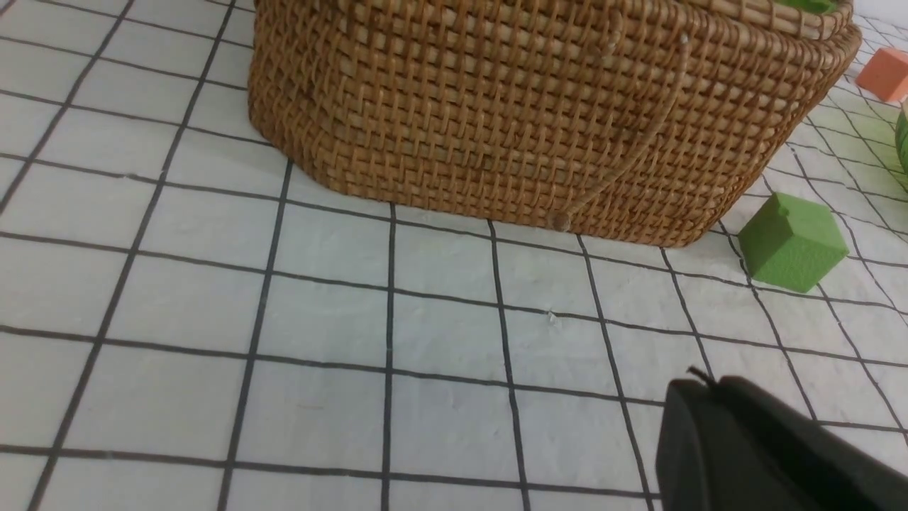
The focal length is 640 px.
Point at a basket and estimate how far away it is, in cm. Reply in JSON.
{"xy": [591, 118], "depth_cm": 26.5}
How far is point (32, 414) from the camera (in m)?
0.190
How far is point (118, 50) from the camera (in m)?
0.325
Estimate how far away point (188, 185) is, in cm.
27.5
